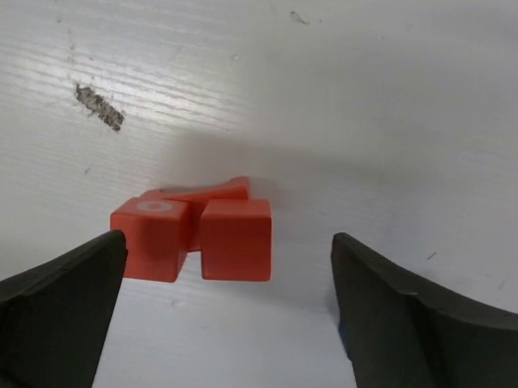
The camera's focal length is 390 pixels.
In this image, is the red-orange block at pixel [234, 224] less than 30 millimetres from the tips of the fingers? Format: JSON
Answer:
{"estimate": true}
